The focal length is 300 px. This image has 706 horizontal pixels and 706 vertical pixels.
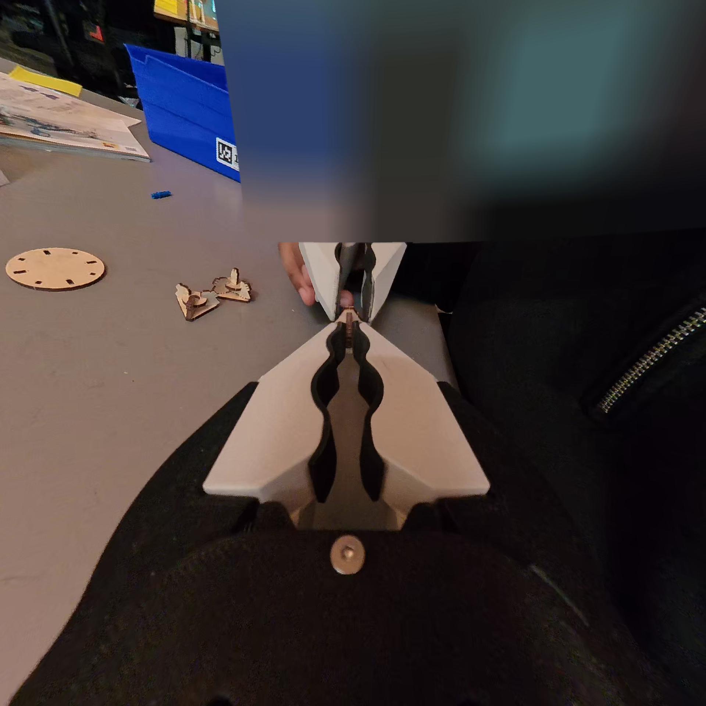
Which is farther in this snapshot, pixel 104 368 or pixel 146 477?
pixel 104 368

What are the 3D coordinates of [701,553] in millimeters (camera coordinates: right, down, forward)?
(142, 82, 121)

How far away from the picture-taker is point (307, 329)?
0.266 metres

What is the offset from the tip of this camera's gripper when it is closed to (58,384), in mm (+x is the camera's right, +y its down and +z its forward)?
(-165, 32, 13)

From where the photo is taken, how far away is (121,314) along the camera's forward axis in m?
0.212

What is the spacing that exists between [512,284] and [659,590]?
0.636 feet

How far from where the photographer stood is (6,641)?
10.2 centimetres

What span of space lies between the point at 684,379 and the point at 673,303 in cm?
4.0

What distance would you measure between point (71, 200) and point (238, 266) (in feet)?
0.546

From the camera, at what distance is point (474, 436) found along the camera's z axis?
77mm

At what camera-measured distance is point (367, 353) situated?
0.362 ft

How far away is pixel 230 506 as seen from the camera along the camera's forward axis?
0.061 metres

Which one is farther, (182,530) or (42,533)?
(42,533)

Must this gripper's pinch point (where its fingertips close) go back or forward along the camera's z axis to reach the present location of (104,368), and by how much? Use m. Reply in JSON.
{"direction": "forward", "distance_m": 0.028}

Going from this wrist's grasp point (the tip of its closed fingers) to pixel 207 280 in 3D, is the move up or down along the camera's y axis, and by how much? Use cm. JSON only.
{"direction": "up", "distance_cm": 5.1}

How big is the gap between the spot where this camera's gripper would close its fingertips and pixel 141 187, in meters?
0.359

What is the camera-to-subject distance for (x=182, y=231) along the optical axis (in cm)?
30.9

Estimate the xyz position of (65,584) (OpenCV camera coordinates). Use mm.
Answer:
(-112, 90, 116)

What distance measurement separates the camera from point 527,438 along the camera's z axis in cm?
19.7

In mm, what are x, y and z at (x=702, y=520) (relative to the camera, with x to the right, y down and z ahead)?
(144, 69, 122)

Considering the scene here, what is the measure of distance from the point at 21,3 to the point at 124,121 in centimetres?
225.5

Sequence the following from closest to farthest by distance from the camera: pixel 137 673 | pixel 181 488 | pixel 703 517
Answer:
pixel 137 673 < pixel 181 488 < pixel 703 517

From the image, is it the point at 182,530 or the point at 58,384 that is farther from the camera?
the point at 58,384

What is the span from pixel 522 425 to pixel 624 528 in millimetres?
70

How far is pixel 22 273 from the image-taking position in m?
0.206

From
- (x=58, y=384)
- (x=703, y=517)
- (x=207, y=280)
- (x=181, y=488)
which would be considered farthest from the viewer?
(x=207, y=280)

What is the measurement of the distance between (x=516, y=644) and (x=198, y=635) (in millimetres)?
44
